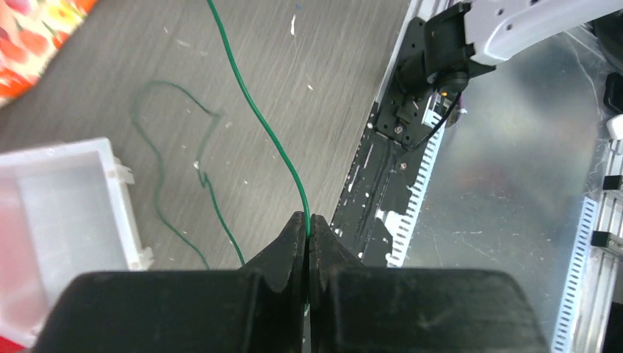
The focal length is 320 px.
<question>Range to pixel (456, 248)?</question>
<answer>~19.9 inches</answer>
<question>Checking: how far is pixel (137, 156) from my camera right now?</question>
<answer>~14.8 inches</answer>
<question>Let me know the depth of pixel (159, 59).</question>
<answer>~15.2 inches</answer>
<question>How far apart, point to point, are pixel (137, 156) and pixel (257, 93)?</question>
<answer>~6.6 inches</answer>
<question>Find the distance between pixel (357, 219) and the camera.</question>
<answer>~17.9 inches</answer>
<question>Find the distance between pixel (482, 175) and the camera.</question>
<answer>~20.8 inches</answer>
